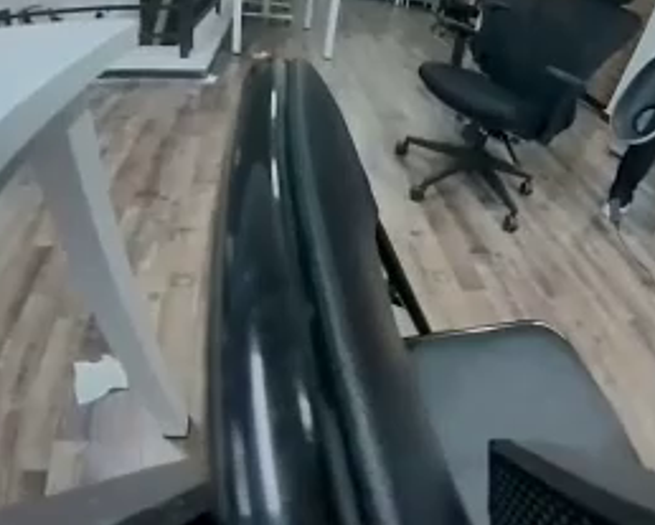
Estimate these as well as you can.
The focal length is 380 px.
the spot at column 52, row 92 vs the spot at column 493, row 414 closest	spot at column 52, row 92
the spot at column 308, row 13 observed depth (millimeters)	3598
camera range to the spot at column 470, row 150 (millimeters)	1570
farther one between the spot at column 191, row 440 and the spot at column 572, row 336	spot at column 572, row 336
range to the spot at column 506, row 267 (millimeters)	1280
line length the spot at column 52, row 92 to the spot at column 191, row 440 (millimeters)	767
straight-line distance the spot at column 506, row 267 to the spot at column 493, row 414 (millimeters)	952
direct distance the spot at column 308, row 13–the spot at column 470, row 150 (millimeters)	3044
